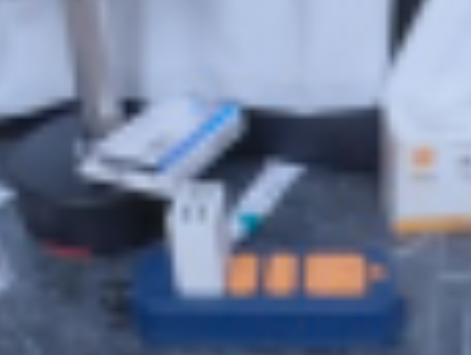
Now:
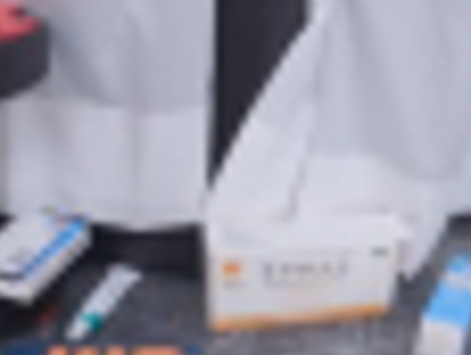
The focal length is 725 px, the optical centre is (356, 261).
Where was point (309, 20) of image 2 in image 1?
out of view
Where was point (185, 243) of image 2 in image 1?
[362, 129]
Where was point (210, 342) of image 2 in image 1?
[395, 248]
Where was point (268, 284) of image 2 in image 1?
[465, 177]
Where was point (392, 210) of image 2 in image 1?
out of view
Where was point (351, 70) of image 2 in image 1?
out of view
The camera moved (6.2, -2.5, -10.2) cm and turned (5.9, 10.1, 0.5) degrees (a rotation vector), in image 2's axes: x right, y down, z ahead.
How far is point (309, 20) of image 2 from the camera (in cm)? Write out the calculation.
In image 1: out of view, so can't triangulate
Depth ≈ 59.4 cm
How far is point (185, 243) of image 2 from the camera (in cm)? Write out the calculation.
In image 1: (362, 129)
Lens distortion: small
Corrected for the turn = (362, 129) rotated by (-5.9, -10.1, -0.5) degrees = (233, 204)
Disparity in x = 233 - 185 = 48 px
Pixels from centre = 233 - 356 = -123 px
Depth = (focal length · move right - pixels from centre · move ahead) / disparity = (725 · 6.2 - (-123) · (-10.2)) / 48 = (4495 - 1254.6) / 48 = 3240.4 / 48 = 67.5 cm
